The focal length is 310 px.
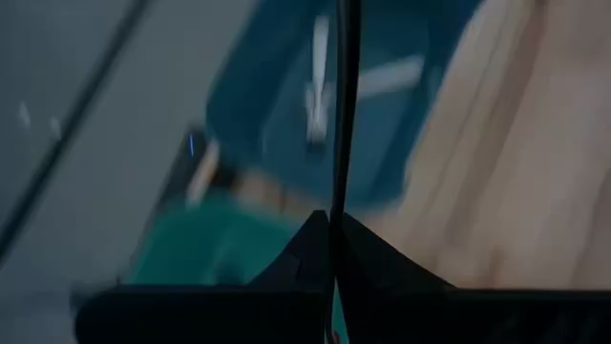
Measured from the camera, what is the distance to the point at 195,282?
329 millimetres

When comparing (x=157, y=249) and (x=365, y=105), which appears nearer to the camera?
(x=157, y=249)

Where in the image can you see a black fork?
(340, 114)

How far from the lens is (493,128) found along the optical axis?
360mm

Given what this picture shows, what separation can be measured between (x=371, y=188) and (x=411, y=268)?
0.291 meters

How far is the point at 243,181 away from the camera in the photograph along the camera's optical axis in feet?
1.216

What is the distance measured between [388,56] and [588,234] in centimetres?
29.8

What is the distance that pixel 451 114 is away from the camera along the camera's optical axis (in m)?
0.366

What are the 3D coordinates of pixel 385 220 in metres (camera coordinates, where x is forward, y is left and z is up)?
(0.351, -0.088, -0.051)

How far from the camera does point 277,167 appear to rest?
0.367 m

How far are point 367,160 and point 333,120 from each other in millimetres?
61

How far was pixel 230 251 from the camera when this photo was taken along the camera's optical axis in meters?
0.351

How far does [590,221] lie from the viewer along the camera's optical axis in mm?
334

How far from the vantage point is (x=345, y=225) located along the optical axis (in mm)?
91

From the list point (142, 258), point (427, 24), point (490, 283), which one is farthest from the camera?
point (427, 24)

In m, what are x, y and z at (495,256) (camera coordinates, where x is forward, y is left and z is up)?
(0.336, -0.205, -0.089)

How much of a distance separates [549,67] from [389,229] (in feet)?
0.904
